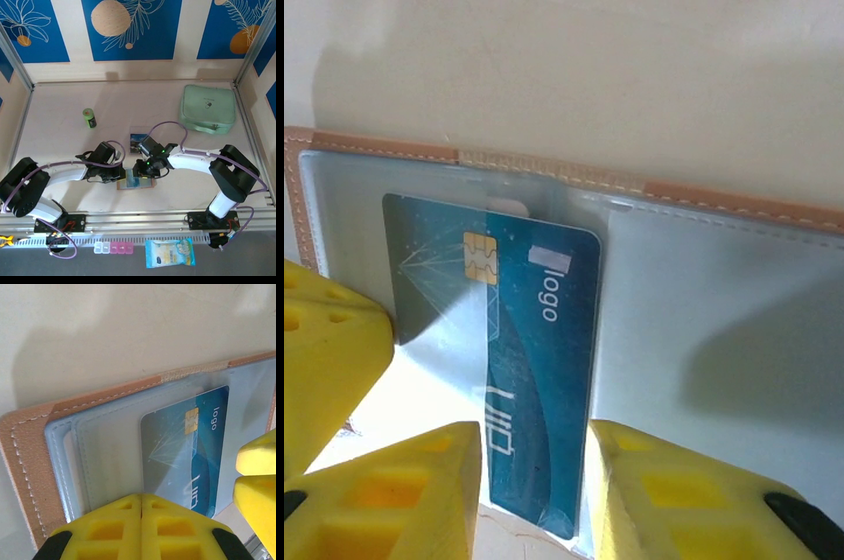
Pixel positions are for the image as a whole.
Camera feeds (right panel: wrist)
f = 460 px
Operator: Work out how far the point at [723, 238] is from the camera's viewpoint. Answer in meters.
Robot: 0.081
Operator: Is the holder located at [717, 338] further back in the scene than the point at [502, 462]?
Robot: no
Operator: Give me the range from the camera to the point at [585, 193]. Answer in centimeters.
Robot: 8.9
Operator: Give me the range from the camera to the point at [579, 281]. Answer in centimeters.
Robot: 9.4
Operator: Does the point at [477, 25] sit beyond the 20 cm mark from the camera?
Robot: no
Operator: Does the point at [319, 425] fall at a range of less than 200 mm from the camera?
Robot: yes
